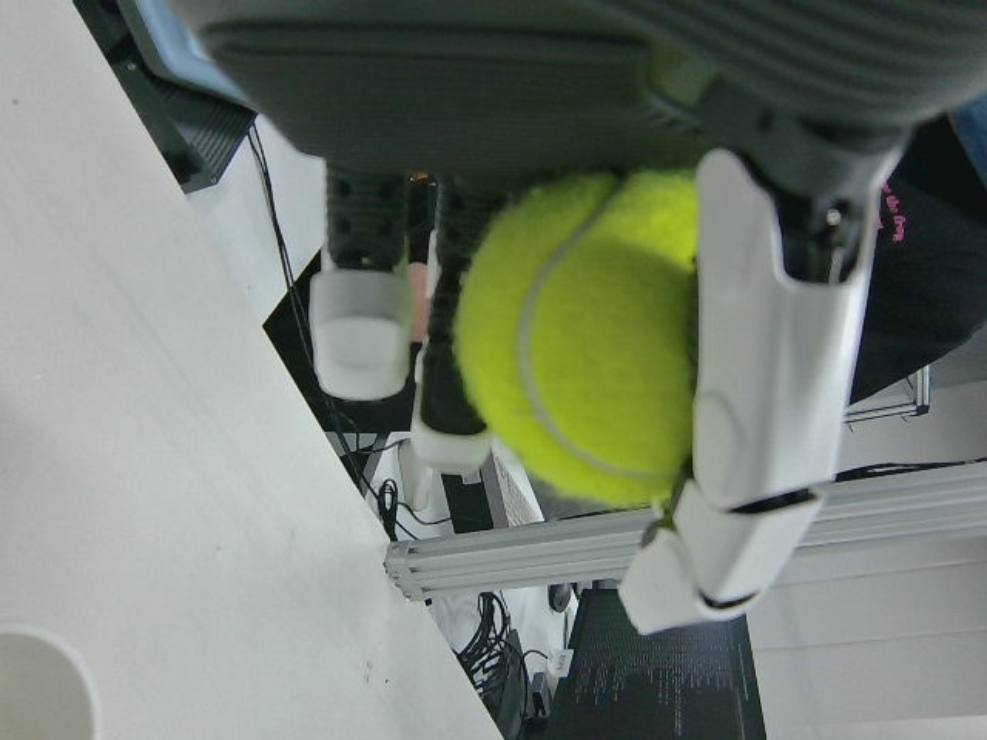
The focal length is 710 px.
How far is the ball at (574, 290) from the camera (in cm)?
11.3
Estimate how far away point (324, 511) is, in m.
0.600
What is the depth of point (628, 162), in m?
0.099
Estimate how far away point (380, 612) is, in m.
0.657
